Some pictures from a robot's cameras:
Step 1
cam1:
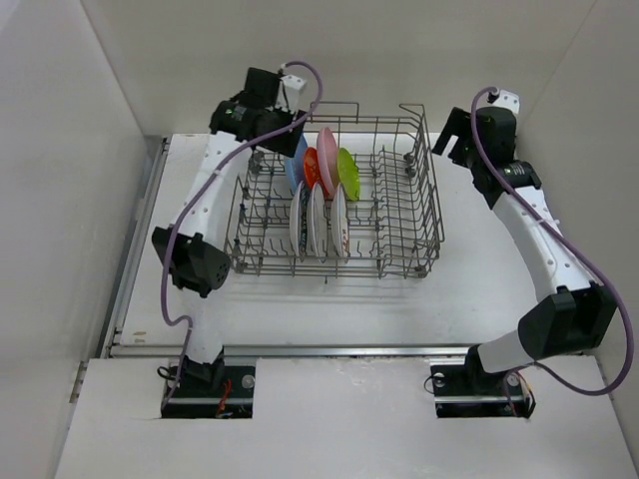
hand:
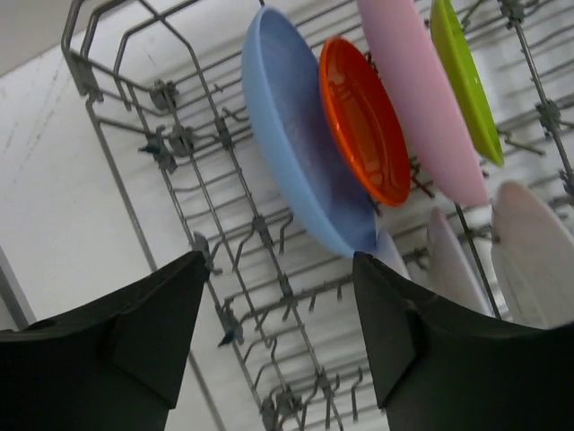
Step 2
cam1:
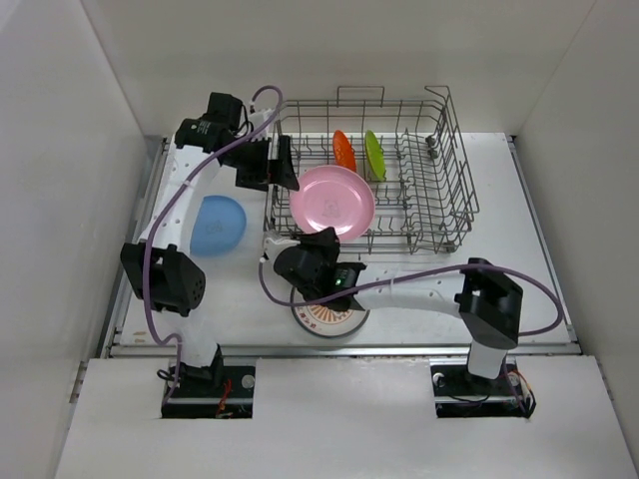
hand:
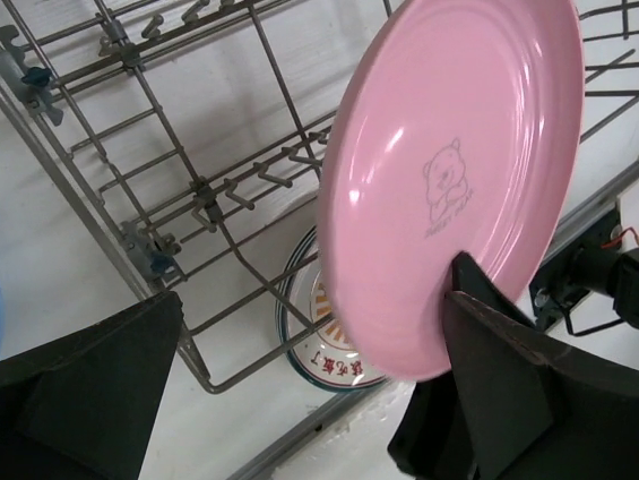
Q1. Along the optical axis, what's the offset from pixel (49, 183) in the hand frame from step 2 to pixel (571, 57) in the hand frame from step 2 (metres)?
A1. -0.073 meters

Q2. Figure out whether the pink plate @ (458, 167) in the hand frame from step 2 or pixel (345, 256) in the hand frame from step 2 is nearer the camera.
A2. pixel (345, 256) in the hand frame from step 2

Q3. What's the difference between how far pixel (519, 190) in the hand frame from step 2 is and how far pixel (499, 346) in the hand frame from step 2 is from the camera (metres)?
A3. 0.174 meters

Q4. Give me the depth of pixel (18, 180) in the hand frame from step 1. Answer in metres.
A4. 0.439 meters

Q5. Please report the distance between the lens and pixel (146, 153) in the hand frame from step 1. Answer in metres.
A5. 0.415 meters

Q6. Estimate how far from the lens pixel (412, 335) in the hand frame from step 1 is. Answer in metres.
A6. 0.076 meters

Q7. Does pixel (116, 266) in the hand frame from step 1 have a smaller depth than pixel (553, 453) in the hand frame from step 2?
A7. no

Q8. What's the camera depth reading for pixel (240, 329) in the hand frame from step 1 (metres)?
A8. 0.416 meters

